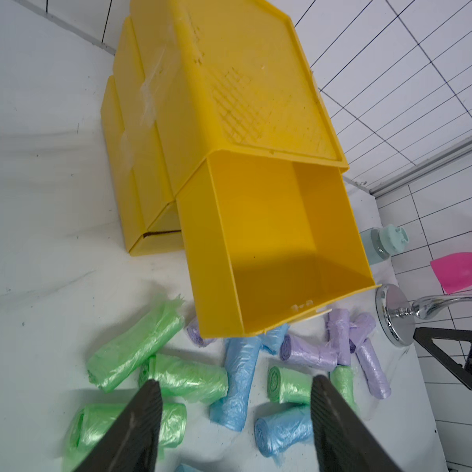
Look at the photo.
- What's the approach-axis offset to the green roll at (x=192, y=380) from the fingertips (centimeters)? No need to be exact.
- About 14 cm along the axis.
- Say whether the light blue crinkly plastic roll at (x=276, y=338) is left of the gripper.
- No.
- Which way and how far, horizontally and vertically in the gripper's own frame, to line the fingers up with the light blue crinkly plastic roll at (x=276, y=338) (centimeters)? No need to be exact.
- The gripper should go 7 cm right and 22 cm down.
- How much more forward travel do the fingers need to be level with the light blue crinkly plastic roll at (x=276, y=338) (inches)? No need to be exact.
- Something like 9 in.
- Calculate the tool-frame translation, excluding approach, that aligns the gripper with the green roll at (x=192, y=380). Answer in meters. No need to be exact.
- To line the gripper up with the green roll at (x=192, y=380) in its own frame, it should move 0.04 m left and 0.19 m down.
